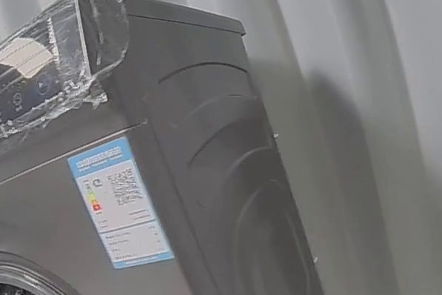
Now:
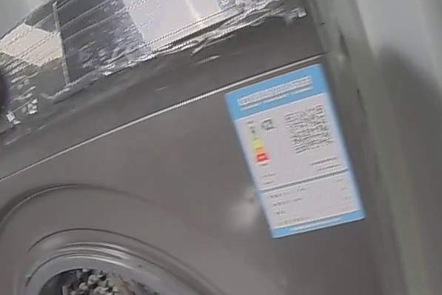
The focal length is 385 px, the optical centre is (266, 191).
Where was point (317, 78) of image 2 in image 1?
[125, 148]
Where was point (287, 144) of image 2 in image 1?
[112, 198]
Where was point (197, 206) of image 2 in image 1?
[64, 241]
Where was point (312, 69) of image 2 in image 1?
[121, 140]
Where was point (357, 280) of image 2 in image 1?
out of view
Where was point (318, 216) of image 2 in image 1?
[142, 254]
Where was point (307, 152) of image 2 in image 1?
[126, 204]
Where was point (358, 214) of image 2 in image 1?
[169, 254]
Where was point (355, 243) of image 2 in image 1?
[173, 277]
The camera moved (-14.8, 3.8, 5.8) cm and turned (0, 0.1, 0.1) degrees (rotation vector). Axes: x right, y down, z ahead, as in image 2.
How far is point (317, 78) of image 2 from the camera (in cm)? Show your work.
Same point in image 1: (125, 148)
Lens distortion: too large to triangulate
Depth by eye ~ 24.3 cm
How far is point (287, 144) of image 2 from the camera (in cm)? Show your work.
Same point in image 1: (112, 198)
Lens distortion: too large to triangulate
Depth by eye ~ 26.2 cm
